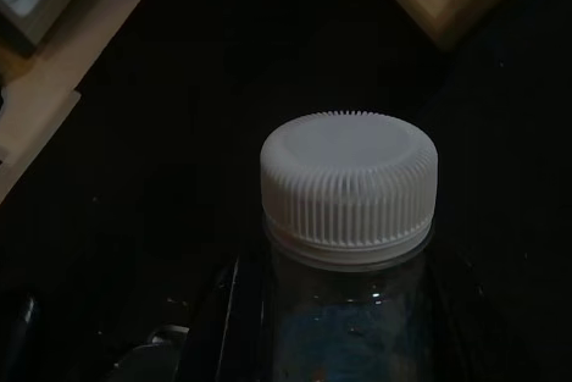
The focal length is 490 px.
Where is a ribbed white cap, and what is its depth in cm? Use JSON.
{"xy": [351, 184], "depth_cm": 6.8}
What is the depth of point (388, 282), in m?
0.074
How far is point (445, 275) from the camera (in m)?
0.080
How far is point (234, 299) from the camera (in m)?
0.076
